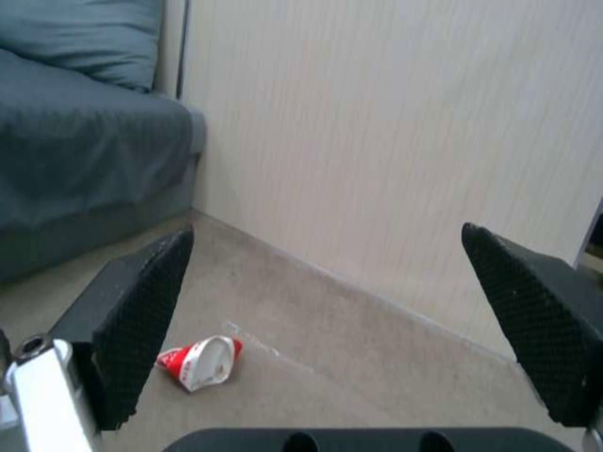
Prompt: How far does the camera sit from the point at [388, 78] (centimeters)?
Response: 89.8 centimeters

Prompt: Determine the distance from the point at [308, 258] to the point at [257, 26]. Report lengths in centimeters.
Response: 60.6 centimeters

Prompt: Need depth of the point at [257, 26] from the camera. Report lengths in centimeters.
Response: 98.8 centimeters

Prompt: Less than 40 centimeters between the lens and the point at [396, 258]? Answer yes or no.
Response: no

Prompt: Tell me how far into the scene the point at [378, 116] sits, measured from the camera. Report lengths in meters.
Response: 0.930 meters

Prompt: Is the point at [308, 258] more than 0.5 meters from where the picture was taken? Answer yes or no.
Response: yes

